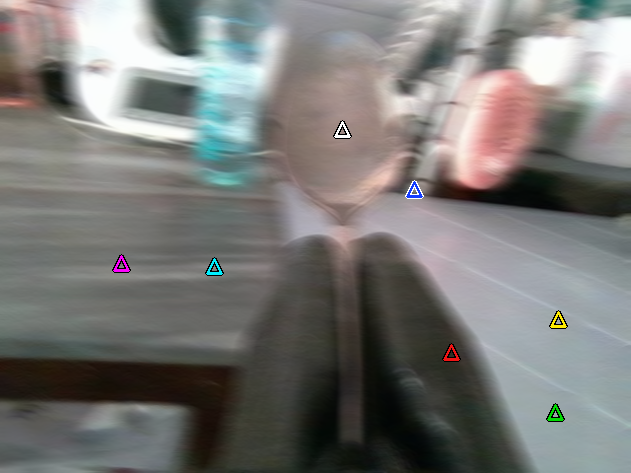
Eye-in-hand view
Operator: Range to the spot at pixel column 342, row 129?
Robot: The spot at pixel column 342, row 129 sits about 4.8 inches away.
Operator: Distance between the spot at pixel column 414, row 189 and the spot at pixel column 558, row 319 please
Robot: 11.5 inches
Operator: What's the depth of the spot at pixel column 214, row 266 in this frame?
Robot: 12.5 inches from the camera.
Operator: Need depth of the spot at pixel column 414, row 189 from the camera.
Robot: It's 22.9 inches away.
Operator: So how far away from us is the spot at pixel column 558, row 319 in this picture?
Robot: It's about 13.0 inches away.
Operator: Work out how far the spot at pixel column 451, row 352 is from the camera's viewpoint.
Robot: Maybe 2.4 inches.
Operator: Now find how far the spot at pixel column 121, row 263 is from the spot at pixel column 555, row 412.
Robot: Around 12.1 inches.
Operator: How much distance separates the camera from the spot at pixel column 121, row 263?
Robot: Around 11.8 inches.
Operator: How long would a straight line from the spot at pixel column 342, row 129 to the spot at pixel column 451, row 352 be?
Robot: Best guess: 3.1 inches.
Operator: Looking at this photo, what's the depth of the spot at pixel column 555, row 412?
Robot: I'd estimate 9.2 inches.
